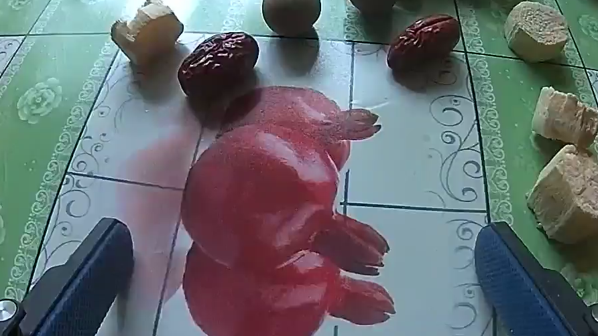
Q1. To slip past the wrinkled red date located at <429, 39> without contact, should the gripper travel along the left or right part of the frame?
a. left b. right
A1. a

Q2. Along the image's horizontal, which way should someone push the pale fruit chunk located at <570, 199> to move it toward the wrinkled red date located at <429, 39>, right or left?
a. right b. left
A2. b

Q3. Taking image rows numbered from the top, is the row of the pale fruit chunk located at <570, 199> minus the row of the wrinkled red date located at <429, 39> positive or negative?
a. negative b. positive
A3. b

